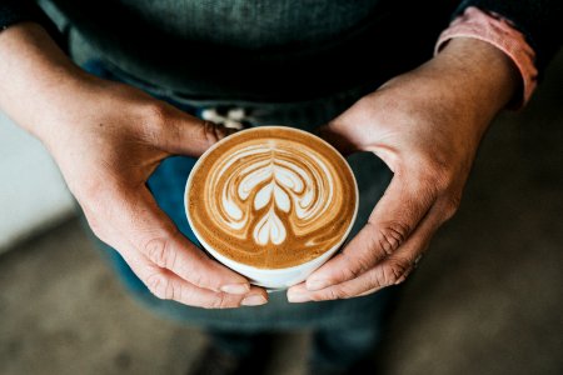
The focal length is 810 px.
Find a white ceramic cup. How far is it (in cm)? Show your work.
Location: (272, 274)
Edge pixels: (185, 211), (328, 259)
Apparent span = sqrt((328 - 185)^2 + (259 - 211)^2) = 151 px
Physical span ≈ 8.2 cm
Distance from the camera = focal length * physical span / apparent span = 810 * 8.2 / 151 = 44.0 cm
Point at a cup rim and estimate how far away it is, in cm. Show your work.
Location: (245, 265)
Edge pixels: (184, 206), (358, 199)
Apparent span = sqrt((358 - 184)^2 + (206 - 199)^2) = 174 px
Physical span ≈ 9.5 cm
Distance from the camera = focal length * physical span / apparent span = 810 * 9.5 / 174 = 44.2 cm
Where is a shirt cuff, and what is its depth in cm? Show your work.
Location: (499, 40)
Edge pixels: (459, 15), (537, 76)
Apparent span = sqrt((537 - 459)^2 + (76 - 15)^2) = 99 px
Physical span ≈ 6.0 cm
Distance from the camera = focal length * physical span / apparent span = 810 * 6.0 / 99 = 49.1 cm
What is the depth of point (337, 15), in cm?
49.5
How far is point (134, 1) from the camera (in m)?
0.49
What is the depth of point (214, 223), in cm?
44.7
